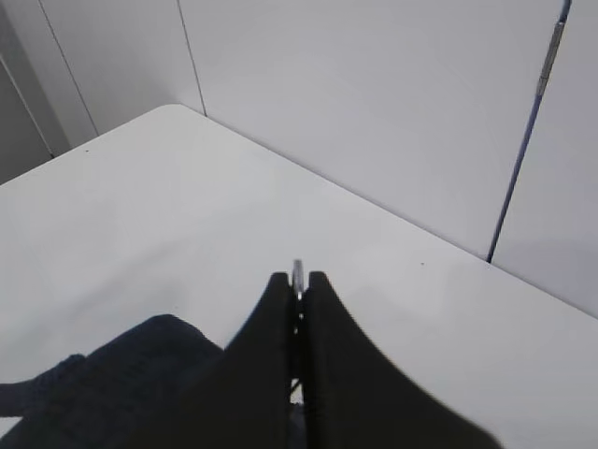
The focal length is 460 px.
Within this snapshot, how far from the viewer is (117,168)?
562mm

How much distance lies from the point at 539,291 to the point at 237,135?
38.7 cm

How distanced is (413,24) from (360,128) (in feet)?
0.385

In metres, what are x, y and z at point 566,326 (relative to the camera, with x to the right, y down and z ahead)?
(0.206, 0.093, 0.358)

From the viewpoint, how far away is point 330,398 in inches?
2.62

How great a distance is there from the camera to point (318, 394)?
0.069m

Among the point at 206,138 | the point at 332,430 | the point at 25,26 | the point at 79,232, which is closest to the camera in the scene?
the point at 332,430

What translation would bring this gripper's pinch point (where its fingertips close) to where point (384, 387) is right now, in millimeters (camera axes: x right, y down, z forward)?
(14, 2, -51)

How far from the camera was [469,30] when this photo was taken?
1.008 ft

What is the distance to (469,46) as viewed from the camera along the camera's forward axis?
0.314 meters

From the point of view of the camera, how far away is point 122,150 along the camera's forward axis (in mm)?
591

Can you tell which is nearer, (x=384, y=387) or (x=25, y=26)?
(x=384, y=387)

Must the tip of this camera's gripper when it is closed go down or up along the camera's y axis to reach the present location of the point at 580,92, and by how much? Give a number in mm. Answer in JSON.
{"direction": "up", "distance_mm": 94}

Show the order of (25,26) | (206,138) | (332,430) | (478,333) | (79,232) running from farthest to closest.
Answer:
1. (25,26)
2. (206,138)
3. (79,232)
4. (478,333)
5. (332,430)

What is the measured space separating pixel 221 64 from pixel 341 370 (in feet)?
1.673

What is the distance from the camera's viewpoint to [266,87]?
502 mm

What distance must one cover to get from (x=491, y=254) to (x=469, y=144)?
0.350 feet

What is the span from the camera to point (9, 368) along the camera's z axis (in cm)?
36.8

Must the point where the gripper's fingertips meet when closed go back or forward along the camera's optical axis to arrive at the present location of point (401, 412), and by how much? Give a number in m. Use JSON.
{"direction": "back", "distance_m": 0.059}

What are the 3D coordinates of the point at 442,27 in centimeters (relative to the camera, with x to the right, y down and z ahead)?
(9.8, -12.4, 32.0)

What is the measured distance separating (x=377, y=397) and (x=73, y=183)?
55.7 cm

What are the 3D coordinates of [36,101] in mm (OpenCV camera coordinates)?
(-605, -241, 1059)

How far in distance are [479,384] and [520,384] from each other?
0.092ft

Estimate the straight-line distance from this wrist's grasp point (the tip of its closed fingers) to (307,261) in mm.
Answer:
313

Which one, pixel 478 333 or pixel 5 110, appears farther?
pixel 5 110

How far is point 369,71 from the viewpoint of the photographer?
38.8cm

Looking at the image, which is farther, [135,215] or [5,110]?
[5,110]
